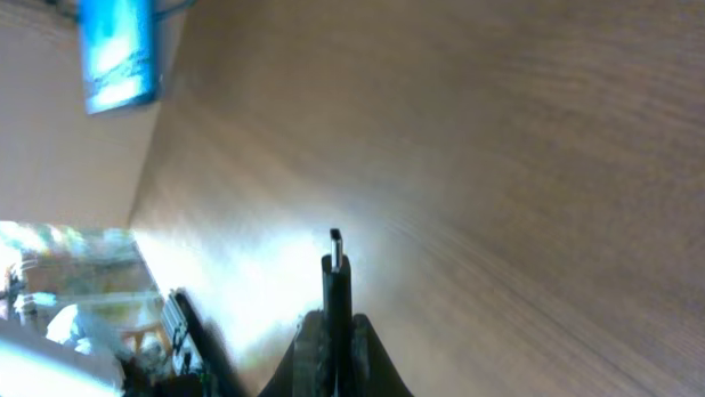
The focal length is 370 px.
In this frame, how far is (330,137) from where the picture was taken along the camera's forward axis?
44.6 centimetres

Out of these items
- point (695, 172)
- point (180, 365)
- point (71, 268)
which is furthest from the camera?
point (71, 268)

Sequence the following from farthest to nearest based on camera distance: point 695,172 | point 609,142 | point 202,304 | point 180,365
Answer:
point 202,304 → point 180,365 → point 609,142 → point 695,172

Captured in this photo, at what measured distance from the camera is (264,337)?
1.598 ft

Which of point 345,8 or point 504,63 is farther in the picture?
point 345,8

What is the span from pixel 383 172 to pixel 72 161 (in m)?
0.725

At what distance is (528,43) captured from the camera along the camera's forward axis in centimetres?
30.1

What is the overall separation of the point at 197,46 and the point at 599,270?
0.776m

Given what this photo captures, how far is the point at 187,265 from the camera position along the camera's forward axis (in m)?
0.653

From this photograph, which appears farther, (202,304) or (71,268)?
(71,268)

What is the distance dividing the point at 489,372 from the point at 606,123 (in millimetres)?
204

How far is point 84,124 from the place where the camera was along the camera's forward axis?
747mm

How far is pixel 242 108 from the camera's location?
593 mm

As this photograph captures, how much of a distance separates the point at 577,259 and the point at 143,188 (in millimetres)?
874

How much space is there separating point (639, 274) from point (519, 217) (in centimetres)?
8.2

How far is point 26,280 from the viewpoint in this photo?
175.8cm

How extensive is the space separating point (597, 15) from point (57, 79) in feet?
2.819

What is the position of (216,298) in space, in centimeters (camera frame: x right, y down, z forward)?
(-21.5, 15.7, 57.8)

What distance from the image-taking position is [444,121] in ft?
1.132

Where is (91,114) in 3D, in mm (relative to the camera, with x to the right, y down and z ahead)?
(-541, -174, 747)

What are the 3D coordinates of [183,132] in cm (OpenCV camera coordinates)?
(-34.3, -13.3, 73.8)

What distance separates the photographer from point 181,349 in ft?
1.864

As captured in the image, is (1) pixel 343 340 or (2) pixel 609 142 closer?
(1) pixel 343 340
